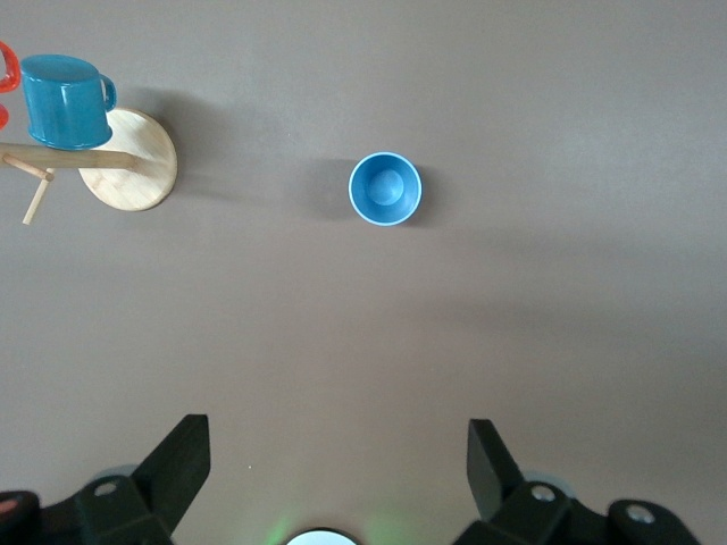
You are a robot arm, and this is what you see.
Straight-line range from the fingertips to the blue cup at column 69, row 97: 44 centimetres.
